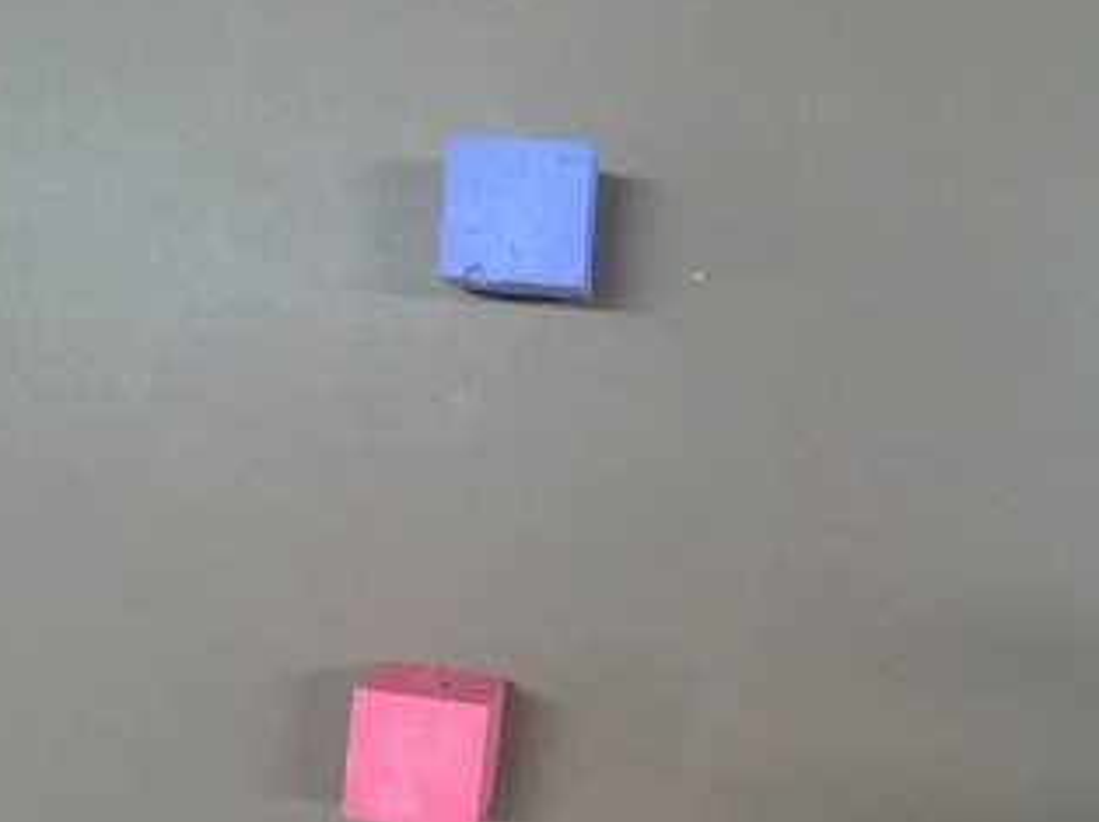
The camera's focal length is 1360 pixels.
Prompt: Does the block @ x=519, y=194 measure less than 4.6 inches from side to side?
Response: yes

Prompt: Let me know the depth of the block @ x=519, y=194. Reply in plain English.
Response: Relative to the camera, the block @ x=519, y=194 sits at a depth of 561 millimeters.

